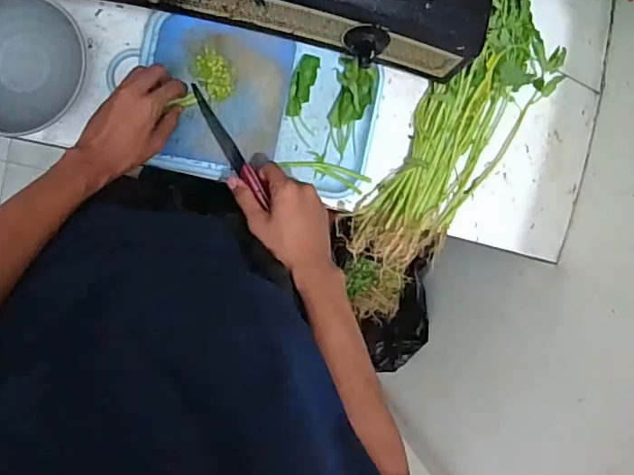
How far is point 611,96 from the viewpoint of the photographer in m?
0.85

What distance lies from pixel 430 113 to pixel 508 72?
0.16 m

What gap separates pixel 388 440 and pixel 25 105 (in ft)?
1.81

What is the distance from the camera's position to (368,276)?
4.183 feet

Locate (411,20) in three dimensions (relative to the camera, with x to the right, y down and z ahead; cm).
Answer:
(11.9, -24.7, 60.7)

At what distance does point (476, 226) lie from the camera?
842 mm

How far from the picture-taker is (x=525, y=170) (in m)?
0.85

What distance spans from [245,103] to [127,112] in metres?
0.16

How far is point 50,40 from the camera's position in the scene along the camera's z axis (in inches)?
22.49

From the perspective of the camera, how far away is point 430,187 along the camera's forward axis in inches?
30.81

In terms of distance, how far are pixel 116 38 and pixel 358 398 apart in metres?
0.49

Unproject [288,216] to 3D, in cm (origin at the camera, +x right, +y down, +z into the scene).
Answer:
(-3.0, -2.3, 58.6)

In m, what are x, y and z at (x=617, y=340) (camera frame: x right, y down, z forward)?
(0.479, 0.158, 0.769)

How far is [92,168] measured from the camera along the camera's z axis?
0.52 meters

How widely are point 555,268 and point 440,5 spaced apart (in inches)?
21.13

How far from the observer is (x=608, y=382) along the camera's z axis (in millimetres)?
761

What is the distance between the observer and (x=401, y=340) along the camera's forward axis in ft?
4.17

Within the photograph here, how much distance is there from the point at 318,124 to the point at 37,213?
1.273 ft
